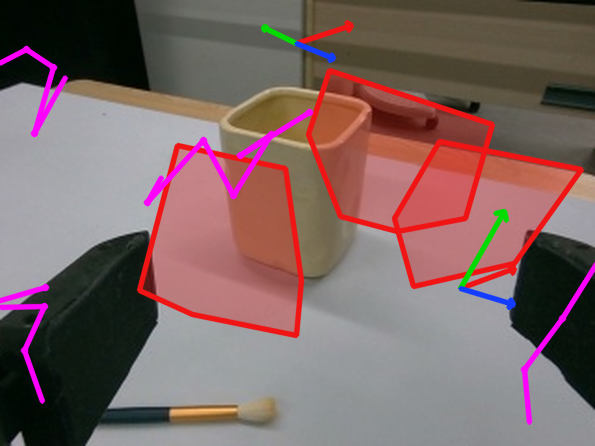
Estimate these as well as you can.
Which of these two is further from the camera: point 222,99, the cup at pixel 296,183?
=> point 222,99
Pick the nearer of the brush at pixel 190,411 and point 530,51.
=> brush at pixel 190,411
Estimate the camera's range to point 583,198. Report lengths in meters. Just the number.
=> 0.405
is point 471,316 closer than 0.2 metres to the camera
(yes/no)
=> No.
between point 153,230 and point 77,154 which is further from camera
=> point 77,154
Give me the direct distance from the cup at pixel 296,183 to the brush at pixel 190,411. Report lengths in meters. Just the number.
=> 0.134
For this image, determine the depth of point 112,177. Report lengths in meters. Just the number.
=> 0.401
